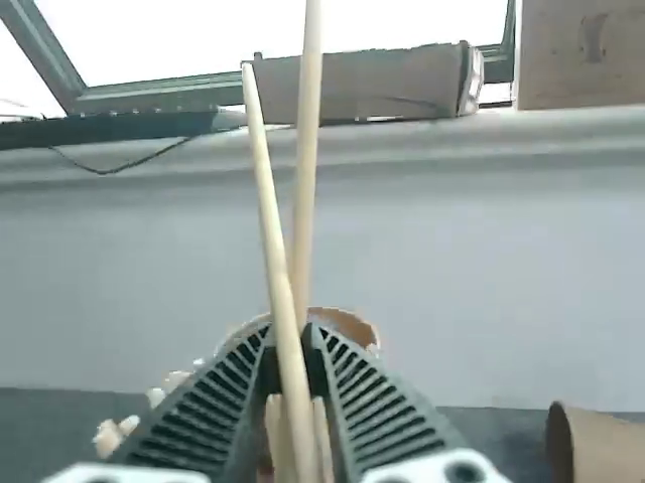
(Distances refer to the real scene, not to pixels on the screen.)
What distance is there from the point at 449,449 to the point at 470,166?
32.8 centimetres

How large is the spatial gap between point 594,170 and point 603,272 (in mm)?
89

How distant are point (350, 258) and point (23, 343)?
43.6 centimetres

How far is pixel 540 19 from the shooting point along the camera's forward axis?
14.48 inches

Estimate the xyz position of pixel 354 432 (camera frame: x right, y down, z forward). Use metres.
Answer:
(0.003, 0.036, 0.086)

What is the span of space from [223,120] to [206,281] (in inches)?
6.66

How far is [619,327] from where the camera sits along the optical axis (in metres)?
0.40

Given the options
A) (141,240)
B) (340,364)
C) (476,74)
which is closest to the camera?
(340,364)

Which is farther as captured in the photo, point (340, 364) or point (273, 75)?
point (273, 75)

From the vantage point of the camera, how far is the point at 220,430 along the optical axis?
87 millimetres

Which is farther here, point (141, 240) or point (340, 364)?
point (141, 240)

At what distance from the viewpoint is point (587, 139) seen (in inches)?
13.74

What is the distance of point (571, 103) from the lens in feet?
1.26

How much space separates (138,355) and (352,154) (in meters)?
0.35

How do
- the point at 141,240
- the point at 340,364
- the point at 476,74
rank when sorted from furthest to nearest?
the point at 141,240, the point at 476,74, the point at 340,364

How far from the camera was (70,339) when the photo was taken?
545 mm

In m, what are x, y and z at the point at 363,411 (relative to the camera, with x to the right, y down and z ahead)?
(0.005, 0.034, 0.091)

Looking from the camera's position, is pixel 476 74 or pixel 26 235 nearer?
pixel 476 74

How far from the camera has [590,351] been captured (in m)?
0.41

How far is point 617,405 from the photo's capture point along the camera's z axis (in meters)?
0.41

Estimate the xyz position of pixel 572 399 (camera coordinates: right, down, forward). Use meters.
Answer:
(0.218, 0.146, 0.420)

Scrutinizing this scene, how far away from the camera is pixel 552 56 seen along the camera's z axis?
37.5 centimetres

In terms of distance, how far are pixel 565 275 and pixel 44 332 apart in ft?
1.90
